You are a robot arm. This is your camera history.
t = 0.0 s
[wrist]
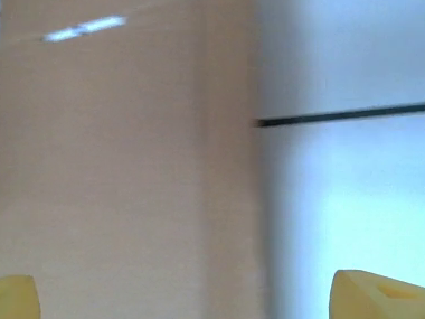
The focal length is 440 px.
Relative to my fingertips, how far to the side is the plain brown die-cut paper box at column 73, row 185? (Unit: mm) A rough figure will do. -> left: 59 millimetres
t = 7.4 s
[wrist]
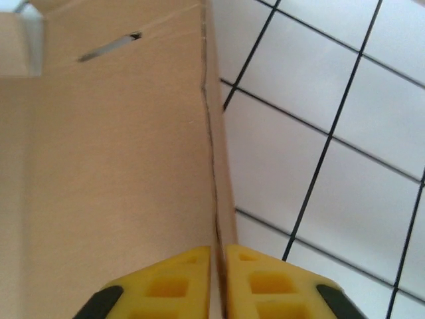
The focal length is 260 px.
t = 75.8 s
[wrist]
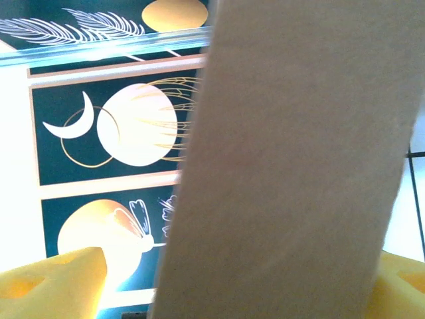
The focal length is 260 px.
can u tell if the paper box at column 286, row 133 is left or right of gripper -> right
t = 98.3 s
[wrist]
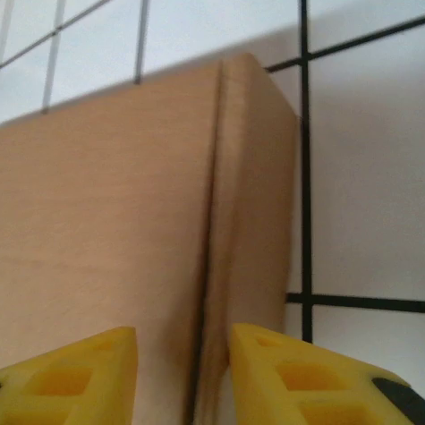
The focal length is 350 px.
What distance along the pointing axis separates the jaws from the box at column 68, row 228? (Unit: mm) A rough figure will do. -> approximately 57 millimetres
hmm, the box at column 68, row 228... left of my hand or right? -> left
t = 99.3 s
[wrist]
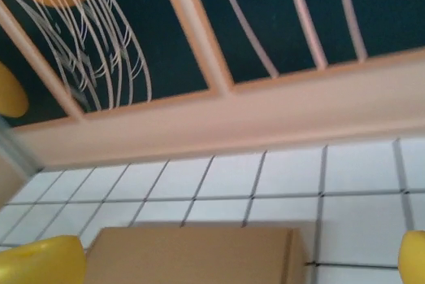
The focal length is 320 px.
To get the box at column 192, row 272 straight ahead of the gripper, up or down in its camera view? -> down
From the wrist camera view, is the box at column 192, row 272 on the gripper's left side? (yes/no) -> yes
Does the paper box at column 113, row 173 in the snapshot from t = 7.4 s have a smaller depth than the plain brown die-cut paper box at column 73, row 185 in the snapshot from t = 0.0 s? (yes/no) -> yes
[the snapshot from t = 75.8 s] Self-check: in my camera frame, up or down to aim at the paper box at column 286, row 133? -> up
